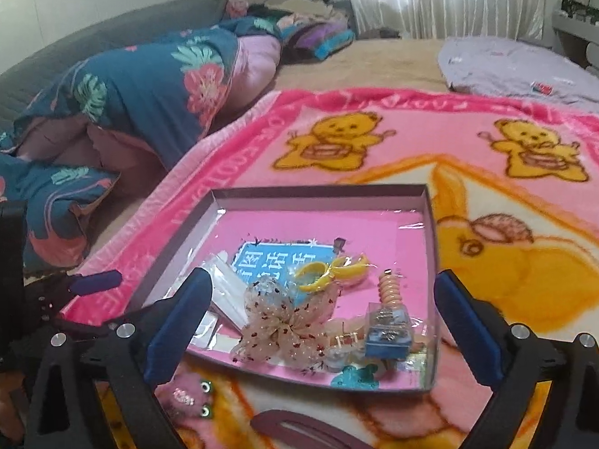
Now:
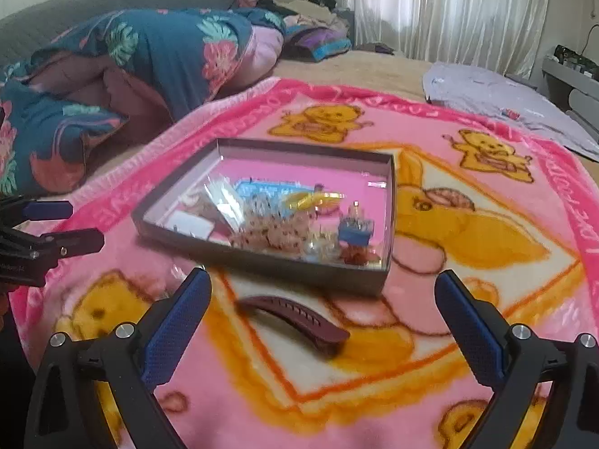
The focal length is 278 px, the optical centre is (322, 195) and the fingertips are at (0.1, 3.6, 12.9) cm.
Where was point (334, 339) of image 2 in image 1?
out of view
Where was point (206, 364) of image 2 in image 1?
out of view
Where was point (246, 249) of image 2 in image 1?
[253, 371]
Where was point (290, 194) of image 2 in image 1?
[303, 263]
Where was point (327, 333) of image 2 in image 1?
out of view
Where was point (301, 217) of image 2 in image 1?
[319, 307]
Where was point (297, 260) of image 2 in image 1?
[318, 383]
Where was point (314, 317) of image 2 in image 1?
[343, 447]
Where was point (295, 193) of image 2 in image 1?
[309, 261]
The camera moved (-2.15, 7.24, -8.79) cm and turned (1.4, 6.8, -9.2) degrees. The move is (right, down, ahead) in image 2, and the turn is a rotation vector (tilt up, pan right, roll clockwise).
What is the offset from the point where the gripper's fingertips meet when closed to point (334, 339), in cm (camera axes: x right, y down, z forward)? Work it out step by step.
Same point in image 1: out of view, so can't triangulate
Estimated depth ≈ 19.3 cm
Right of the camera ≈ 0.9 cm
Down from the camera ≈ 11.1 cm
Offset = (right, down, depth) − fingertips = (0.9, 11.1, 19.3) − (0.1, 3.6, 12.9) = (0.8, 7.5, 6.4) cm
Between the fingers? no
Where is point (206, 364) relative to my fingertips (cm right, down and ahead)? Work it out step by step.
Same point in image 1: out of view, so can't triangulate
Estimated depth ≈ 18.1 cm
Right of the camera ≈ -9.4 cm
Down from the camera ≈ 13.7 cm
Offset = (right, down, depth) − fingertips = (-9.4, 13.7, 18.1) − (0.1, 3.6, 12.9) = (-9.5, 10.1, 5.2) cm
Between the fingers? no
